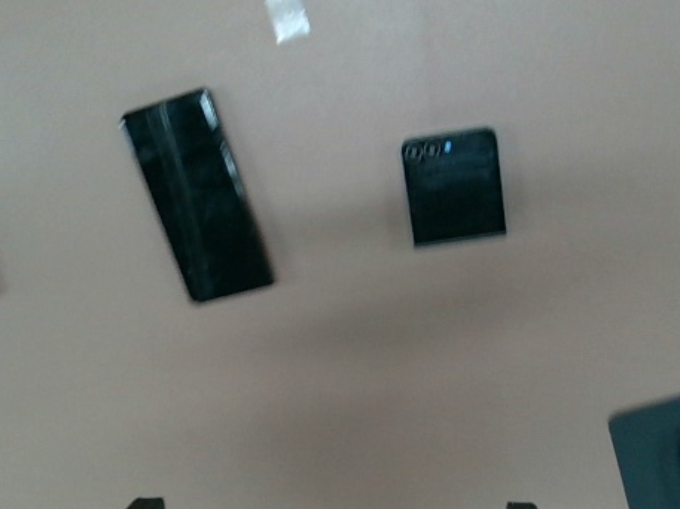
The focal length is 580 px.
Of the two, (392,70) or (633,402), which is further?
(633,402)

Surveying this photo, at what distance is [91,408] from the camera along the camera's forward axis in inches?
20.54

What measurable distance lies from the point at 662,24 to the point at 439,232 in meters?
0.210

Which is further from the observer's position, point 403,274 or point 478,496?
point 478,496

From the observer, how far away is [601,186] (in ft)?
1.406

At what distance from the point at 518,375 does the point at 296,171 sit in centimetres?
24.8

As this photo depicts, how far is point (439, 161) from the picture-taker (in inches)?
16.76

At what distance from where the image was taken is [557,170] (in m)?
0.429

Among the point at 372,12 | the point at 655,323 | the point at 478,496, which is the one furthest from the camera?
the point at 478,496

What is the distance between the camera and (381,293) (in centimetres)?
46.8

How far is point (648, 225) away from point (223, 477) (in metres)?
0.425

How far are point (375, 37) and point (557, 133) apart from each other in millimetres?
149

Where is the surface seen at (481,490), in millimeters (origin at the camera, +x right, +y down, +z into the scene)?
(129, 215, 505)

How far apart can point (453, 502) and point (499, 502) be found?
0.139 feet

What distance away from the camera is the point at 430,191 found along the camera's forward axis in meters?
0.432

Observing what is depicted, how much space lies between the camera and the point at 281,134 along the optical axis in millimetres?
444

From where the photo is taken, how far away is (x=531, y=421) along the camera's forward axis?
1.584 ft

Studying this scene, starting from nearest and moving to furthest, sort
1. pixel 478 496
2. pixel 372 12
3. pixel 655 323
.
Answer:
pixel 372 12 < pixel 655 323 < pixel 478 496

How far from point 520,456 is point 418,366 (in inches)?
4.97

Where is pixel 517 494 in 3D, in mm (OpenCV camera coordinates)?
(162, 219, 502)

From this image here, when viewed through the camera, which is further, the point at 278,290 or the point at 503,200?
the point at 278,290

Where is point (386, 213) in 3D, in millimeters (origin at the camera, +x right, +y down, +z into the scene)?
(36, -31, 451)

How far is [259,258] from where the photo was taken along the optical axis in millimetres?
461
